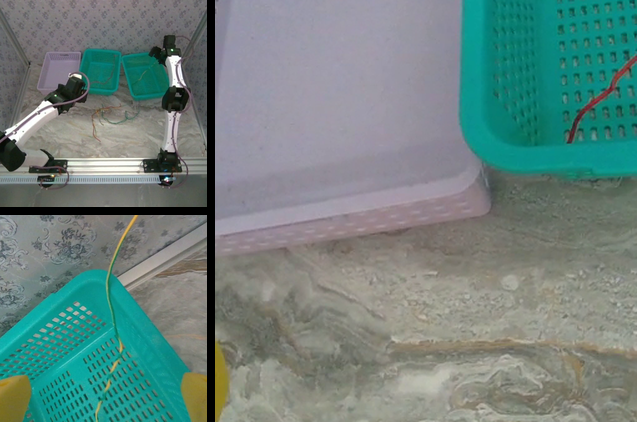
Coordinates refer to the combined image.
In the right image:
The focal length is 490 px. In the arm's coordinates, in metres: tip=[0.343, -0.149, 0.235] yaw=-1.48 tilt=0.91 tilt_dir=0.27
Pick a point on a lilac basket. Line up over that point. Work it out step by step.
Lilac basket: pixel (305, 71)
Going straight down, the gripper lands at: (551, 399)
Gap right in the picture ≈ -0.190 m
Gap up in the picture ≈ 0.260 m
Picture right, in the arm's axes = (cos(yaw), sin(yaw)) = (cos(-1.48), sin(-1.48)) = (0.091, -0.996)
Picture up, in the arm's axes = (-sin(yaw), cos(yaw)) = (0.996, 0.091)
Move = gap right × picture right + gap up × picture up = -0.190 × (0.091, -0.996) + 0.260 × (0.996, 0.091) = (0.242, 0.213) m
New position = tip + move = (0.343, -0.149) + (0.242, 0.213) = (0.585, 0.064) m
Length of the move = √(0.242² + 0.213²) = 0.322 m
Lined up before the move (within 0.02 m)? 0.322 ≥ 0.02, so no
